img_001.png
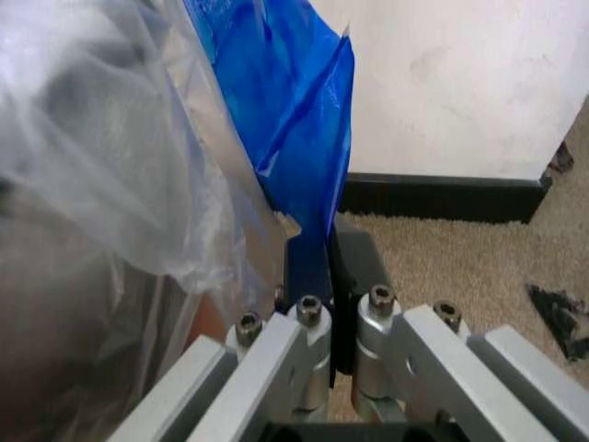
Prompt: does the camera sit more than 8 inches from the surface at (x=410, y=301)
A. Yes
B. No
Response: A

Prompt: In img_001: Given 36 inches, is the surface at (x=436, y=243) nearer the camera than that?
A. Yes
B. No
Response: A

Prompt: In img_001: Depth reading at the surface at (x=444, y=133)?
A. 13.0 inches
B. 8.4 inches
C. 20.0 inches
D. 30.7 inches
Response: A

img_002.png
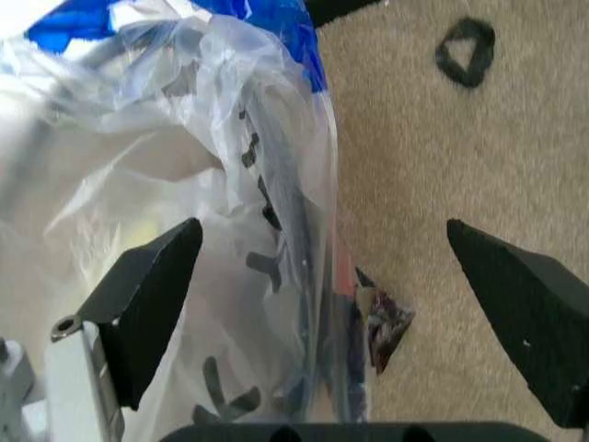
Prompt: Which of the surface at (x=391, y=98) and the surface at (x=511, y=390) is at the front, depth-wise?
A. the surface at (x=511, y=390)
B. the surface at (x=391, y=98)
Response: A

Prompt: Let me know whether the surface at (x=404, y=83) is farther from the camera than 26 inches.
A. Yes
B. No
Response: B

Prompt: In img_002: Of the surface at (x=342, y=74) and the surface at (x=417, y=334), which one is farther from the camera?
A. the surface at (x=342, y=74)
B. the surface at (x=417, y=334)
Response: A

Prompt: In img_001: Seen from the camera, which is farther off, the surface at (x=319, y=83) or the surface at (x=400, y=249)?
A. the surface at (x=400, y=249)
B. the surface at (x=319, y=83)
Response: A

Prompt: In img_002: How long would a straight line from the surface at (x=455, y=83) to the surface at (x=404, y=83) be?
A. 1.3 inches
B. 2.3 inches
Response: B

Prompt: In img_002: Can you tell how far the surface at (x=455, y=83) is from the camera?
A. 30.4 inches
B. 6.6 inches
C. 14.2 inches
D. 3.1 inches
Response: C

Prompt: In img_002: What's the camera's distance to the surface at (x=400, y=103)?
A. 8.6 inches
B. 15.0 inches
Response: B

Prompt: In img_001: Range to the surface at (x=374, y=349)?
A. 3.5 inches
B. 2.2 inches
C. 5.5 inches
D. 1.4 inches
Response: A

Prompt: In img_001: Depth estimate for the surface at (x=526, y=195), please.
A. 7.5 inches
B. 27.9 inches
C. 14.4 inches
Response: C

